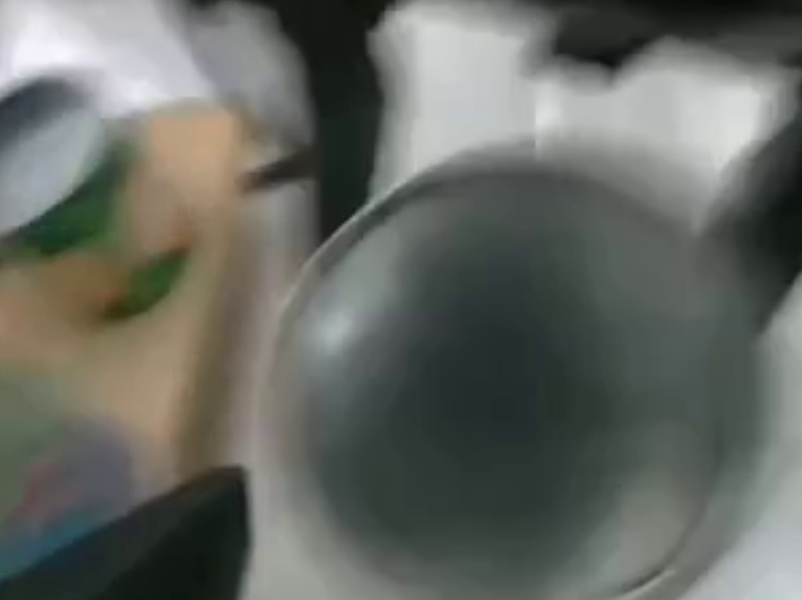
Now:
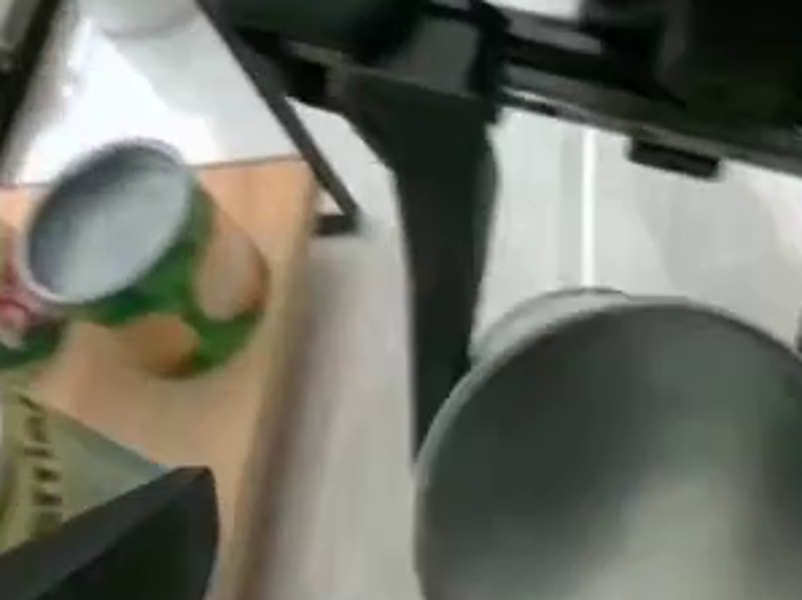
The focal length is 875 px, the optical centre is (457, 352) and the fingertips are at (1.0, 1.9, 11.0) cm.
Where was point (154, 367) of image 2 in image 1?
[77, 311]
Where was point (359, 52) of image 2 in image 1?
out of view
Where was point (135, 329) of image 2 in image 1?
[54, 266]
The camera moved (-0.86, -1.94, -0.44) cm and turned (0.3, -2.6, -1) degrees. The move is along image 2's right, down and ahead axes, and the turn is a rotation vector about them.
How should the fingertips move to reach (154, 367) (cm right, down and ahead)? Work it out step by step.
Same point in image 1: (77, 311)
Lens distortion: small
Corrected for the turn = (77, 311) rotated by (-0.3, 2.6, 1) degrees = (124, 310)
Shift in y = 310 − 367 = -57 px
Pixels from centre = 310 − 352 = -42 px
Depth = (focal length × move down − pixels from centre × move ahead) ÷ shift = (875 × (-1.94) − (-42) × (-0.44)) ÷ (-57) = (-1697.5 − 18.48) ÷ (-57) = -1715.98 ÷ (-57) = 30.1 cm
Right of the camera = (x − centre x) × depth ÷ focal length = (154 − 457) × 30.1 ÷ 875 = -10.4 cm
Down from the camera = (y − centre y) × depth ÷ focal length = (367 − 352) × 30.1 ÷ 875 = 0.5 cm
From the fingertips = (right, down, depth) − fingertips = (-10.4, 0.5, 30.1) − (1.0, 1.9, 11.0) = (-11.4, -1.4, 19.1) cm
Would closing now pinch that exact spot? no
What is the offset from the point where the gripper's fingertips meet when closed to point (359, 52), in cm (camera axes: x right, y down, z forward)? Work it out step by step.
Same point in image 1: out of view, so can't triangulate
Depth ≈ 14.7 cm
Right of the camera = (x − centre x) × depth ÷ focal length = (359 − 457) × 14.7 ÷ 875 = -1.6 cm
Down from the camera = (y − centre y) × depth ÷ focal length = (52 − 352) × 14.7 ÷ 875 = -5.0 cm
From the fingertips = (right, down, depth) − fingertips = (-1.6, -5.0, 14.7) − (1.0, 1.9, 11.0) = (-2.6, -6.9, 3.7) cm
Would closing now pinch that exact spot? no
